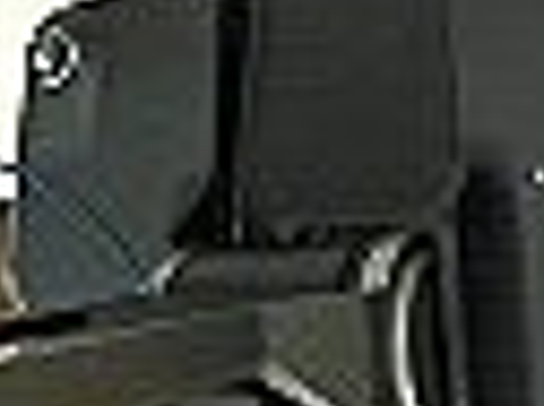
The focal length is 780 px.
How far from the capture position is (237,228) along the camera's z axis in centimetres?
59.9

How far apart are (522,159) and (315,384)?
0.613 feet

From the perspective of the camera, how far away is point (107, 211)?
2.094ft

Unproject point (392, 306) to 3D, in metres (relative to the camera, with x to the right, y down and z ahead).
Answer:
(0.062, 0.053, 0.403)

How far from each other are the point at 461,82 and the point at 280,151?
6.51 inches

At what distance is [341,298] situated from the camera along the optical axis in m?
0.39

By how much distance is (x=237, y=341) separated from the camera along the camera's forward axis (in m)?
0.34

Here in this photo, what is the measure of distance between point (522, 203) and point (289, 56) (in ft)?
0.77

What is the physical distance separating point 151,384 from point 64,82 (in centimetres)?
46.3

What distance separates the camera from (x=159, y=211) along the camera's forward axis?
60.8 centimetres

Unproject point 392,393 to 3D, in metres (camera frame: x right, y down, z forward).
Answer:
(0.062, 0.097, 0.404)

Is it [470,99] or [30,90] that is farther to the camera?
[30,90]

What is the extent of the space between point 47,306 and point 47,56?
216mm

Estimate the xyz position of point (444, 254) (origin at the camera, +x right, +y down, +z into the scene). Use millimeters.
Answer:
(94, 28, 425)

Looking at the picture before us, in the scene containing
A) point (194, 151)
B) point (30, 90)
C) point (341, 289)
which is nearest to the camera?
point (341, 289)

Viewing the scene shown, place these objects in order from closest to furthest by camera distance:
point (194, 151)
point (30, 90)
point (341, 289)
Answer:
point (341, 289) < point (194, 151) < point (30, 90)

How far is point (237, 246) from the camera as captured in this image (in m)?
0.48

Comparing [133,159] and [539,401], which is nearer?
[539,401]

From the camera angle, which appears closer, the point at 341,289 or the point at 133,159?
the point at 341,289

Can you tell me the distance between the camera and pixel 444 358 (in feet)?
1.39

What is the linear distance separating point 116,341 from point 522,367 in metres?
0.26

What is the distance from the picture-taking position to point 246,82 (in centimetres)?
61.6

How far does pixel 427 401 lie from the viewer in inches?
16.29
